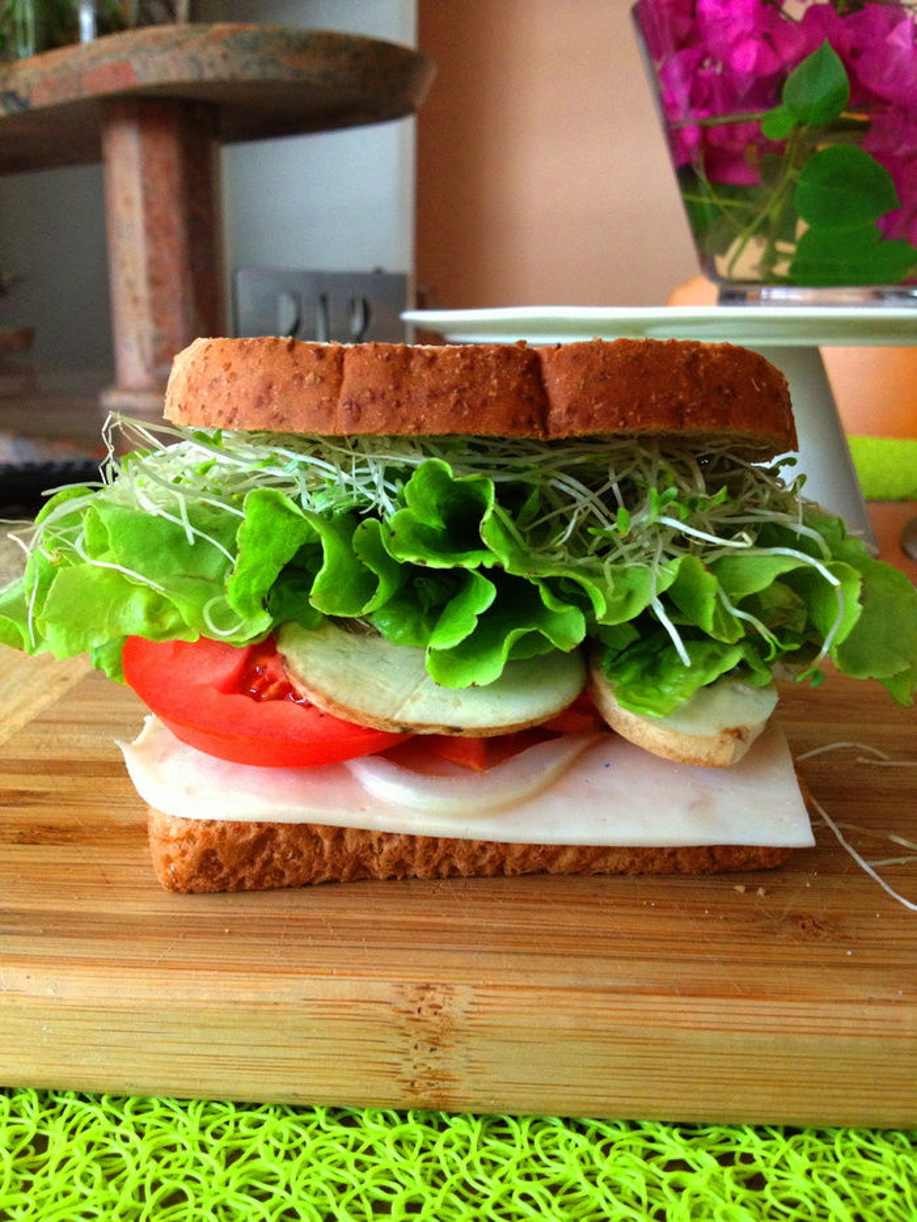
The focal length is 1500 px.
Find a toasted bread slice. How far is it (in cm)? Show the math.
Position in the image: (485, 389)
Opposite edges: (170, 384), (789, 394)
Apparent size = √((789 - 170)² + (394 - 384)²) = 619 px
True size ≈ 10.0 cm
Depth = focal length · true size / apparent size = 1500 · 10.0 / 619 = 24.2 cm
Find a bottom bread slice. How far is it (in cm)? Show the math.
Position in the image: (391, 854)
Opposite edges: (155, 854), (784, 859)
Apparent size = √((784 - 155)² + (859 - 854)²) = 629 px
True size ≈ 10.5 cm
Depth = focal length · true size / apparent size = 1500 · 10.5 / 629 = 25.0 cm
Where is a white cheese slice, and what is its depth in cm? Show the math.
Position in the image: (544, 816)
Opposite edges: (135, 785), (801, 806)
Apparent size = √((801 - 135)² + (806 - 785)²) = 666 px
True size ≈ 11.3 cm
Depth = focal length · true size / apparent size = 1500 · 11.3 / 666 = 25.5 cm
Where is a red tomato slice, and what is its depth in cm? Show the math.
Position in the image: (240, 705)
Opposite edges: (125, 660), (400, 741)
Apparent size = √((400 - 125)² + (741 - 660)²) = 287 px
True size ≈ 4.8 cm
Depth = focal length · true size / apparent size = 1500 · 4.8 / 287 = 25.1 cm
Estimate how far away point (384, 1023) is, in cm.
22.3
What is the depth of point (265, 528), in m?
0.244
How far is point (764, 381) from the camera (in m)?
0.252
